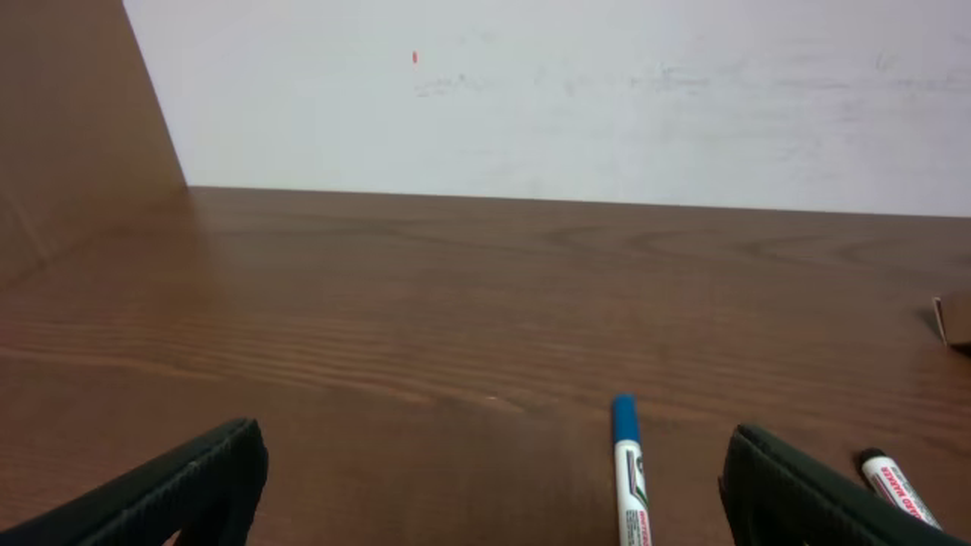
1. Operator question: how far should I jog the arm left/right and up/down to center on the blue-capped marker? Use inches. Just the number. Count left and up as positive.
-2.9, -5.4
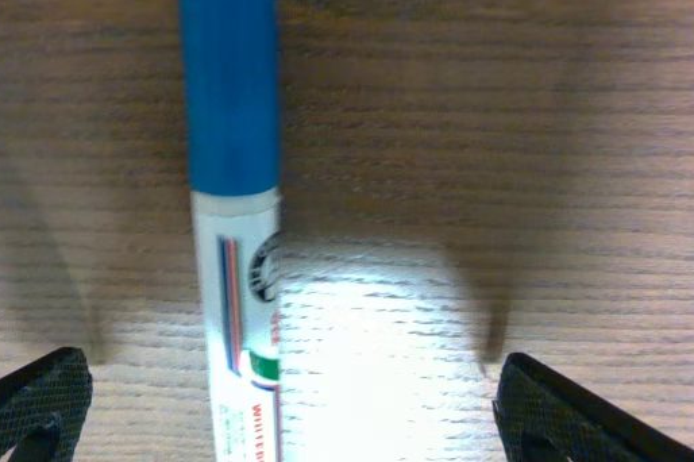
2. Operator question: how far should I jog the arm left/right and up/down to center on the blue-capped marker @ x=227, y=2? Use inches. Just the number. Use signs: + is left and up.
0.3, 2.9
